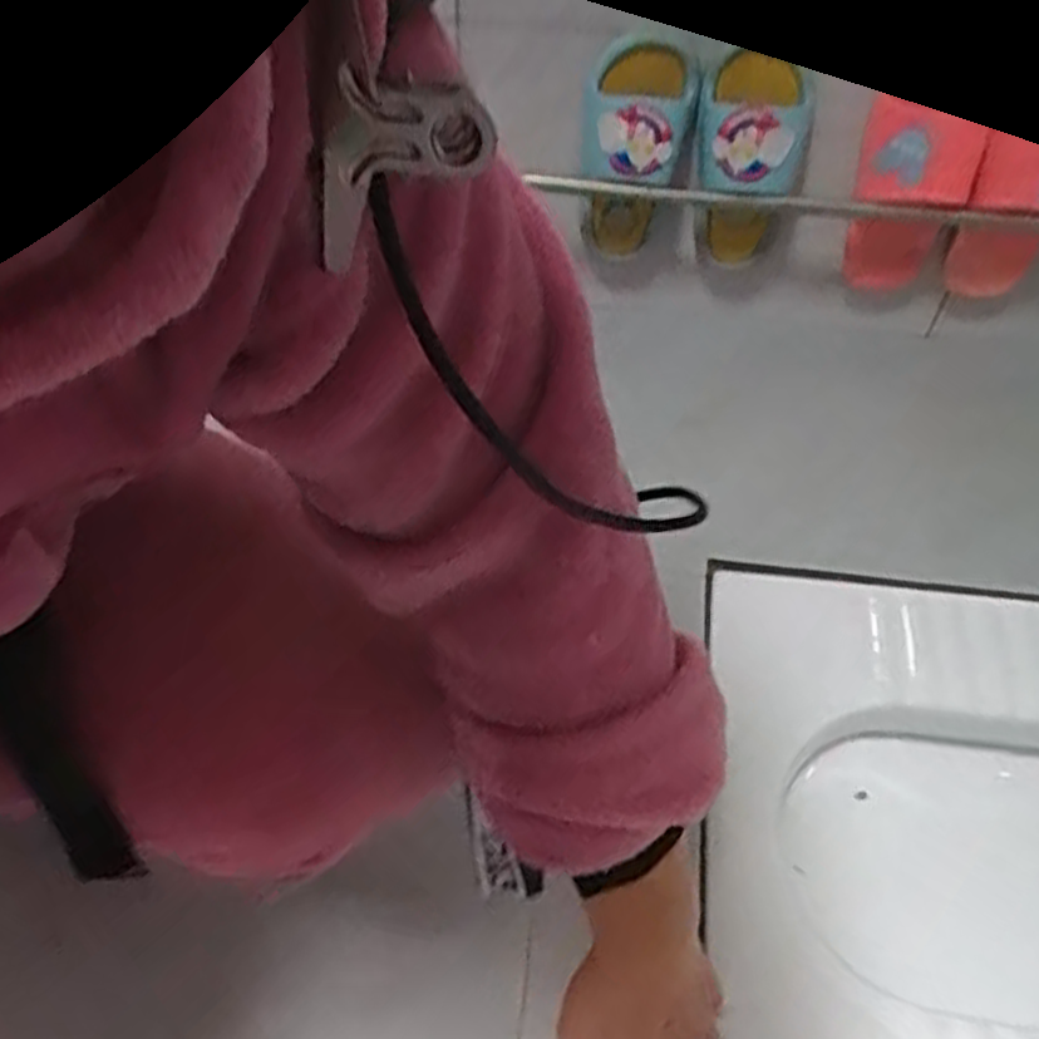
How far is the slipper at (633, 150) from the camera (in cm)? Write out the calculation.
Edges: (664, 38), (589, 243)
True size parallel to the image plane: about 18.9 cm
Apparent size = sqrt((664 - 589)^2 + (243 - 38)^2) = 218 px
Focal length: about 980 px
Depth = focal length * true size / apparent size = 980 * 18.9 / 218 = 85.0 cm
